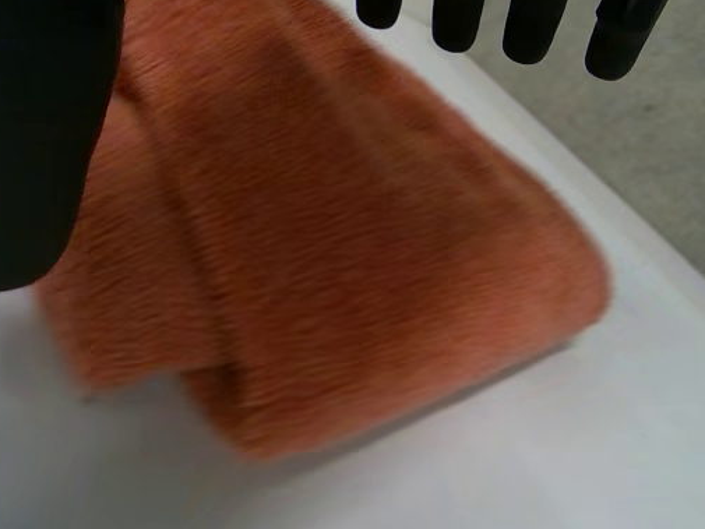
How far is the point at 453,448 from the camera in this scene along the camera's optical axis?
18.7cm

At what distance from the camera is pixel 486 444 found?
196mm

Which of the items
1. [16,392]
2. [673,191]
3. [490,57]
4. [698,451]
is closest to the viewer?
[16,392]

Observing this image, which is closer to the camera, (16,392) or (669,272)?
(16,392)

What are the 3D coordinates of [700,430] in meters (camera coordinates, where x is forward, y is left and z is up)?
(0.292, -0.185, -0.088)

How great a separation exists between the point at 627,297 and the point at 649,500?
19.5 centimetres

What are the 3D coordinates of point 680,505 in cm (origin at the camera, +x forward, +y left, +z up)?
(23.0, -13.7, -10.1)

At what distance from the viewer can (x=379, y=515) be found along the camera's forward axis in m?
0.16

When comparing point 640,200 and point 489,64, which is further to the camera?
point 489,64

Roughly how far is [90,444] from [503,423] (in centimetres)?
14.2

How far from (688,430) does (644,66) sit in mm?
544

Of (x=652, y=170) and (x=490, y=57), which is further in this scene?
(x=490, y=57)

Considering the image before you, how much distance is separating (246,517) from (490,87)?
732mm

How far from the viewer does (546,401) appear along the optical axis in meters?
0.23

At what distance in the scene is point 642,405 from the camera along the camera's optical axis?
0.28 m

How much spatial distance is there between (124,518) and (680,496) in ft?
0.73

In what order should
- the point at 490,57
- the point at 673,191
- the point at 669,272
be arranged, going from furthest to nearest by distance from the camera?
the point at 490,57 > the point at 673,191 > the point at 669,272

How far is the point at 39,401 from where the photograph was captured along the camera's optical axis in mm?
138

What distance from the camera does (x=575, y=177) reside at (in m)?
0.62

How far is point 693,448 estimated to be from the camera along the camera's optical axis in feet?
0.90

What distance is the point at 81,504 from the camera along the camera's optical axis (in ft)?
0.41

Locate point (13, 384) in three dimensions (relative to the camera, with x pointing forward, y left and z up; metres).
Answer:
(0.138, 0.085, -0.030)

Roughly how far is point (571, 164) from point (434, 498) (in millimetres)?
590
